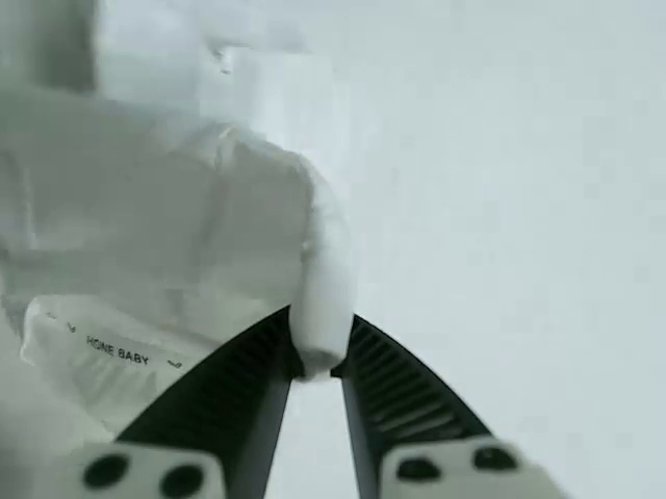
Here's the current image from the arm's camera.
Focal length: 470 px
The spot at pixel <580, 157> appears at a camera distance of 11.9 in.
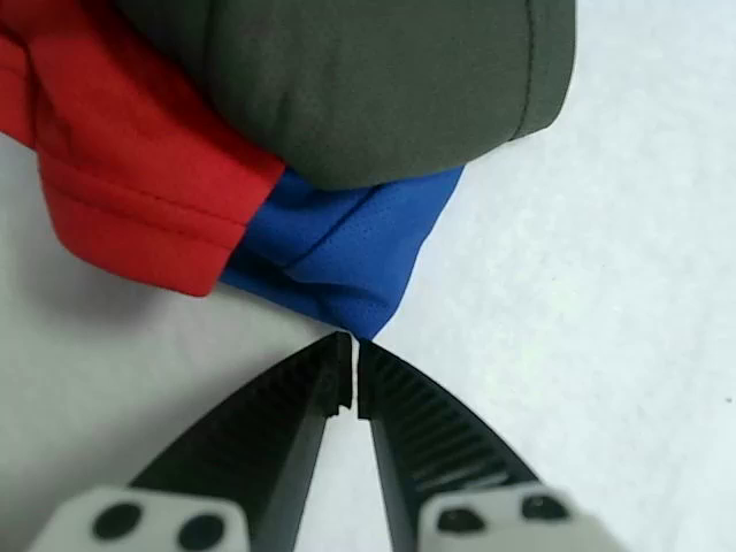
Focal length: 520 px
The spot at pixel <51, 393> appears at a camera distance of 5.0 in.
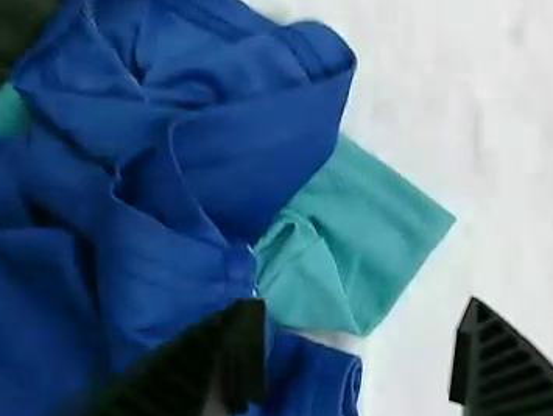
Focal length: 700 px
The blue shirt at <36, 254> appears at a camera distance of 10.0 in.
